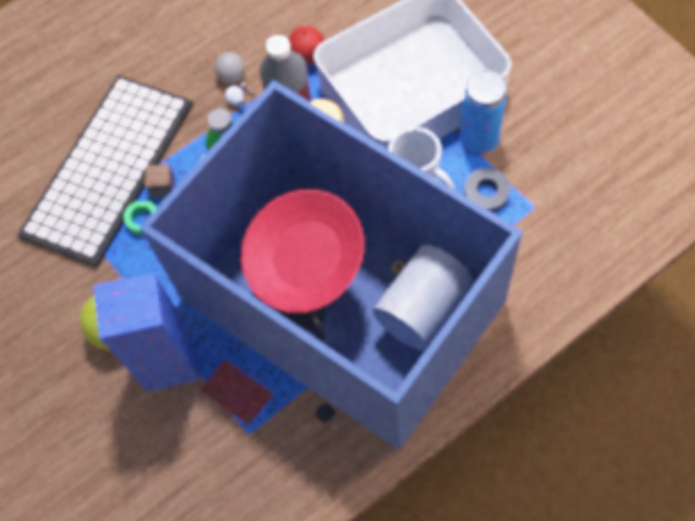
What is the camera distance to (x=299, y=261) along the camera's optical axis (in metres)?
1.254

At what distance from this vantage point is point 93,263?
1.369m

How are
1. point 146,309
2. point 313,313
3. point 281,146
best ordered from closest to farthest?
point 146,309 → point 313,313 → point 281,146

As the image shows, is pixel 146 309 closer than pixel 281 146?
Yes

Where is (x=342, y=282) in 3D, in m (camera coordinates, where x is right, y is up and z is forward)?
(-0.006, -0.028, 1.212)

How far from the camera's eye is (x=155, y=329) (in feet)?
3.663

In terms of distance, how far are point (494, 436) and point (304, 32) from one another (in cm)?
94.3

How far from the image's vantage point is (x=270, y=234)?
1272 millimetres

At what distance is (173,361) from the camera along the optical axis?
1.216 m

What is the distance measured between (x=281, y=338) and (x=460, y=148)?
461 millimetres

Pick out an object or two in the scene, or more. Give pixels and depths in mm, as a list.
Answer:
- plate (302, 250): 1258 mm
- jar (483, 112): 1317 mm
- keyboard (105, 171): 1429 mm

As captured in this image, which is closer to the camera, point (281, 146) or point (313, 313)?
point (313, 313)

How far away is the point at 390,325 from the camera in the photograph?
1258 mm

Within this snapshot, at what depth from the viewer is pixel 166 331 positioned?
1129 mm

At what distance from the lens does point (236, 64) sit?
1.468 metres

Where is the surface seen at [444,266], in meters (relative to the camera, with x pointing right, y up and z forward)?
(0.128, -0.008, 1.235)

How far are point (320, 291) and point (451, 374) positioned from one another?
21.2 centimetres

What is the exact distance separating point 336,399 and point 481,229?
11.51 inches
